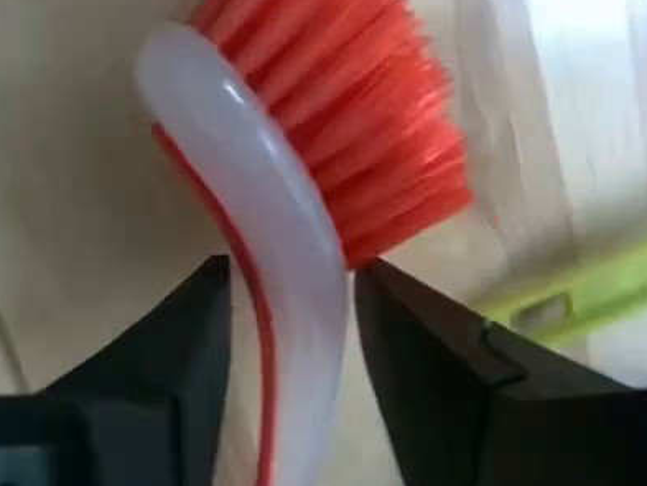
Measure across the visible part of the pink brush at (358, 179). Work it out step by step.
Real size ≈ 4.7 cm
Edge pixels: (219, 220), (463, 149)
Apparent size = √((463 - 219)² + (220 - 149)²) = 254 px
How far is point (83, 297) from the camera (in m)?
0.109
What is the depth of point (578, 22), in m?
0.138
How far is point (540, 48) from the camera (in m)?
0.136
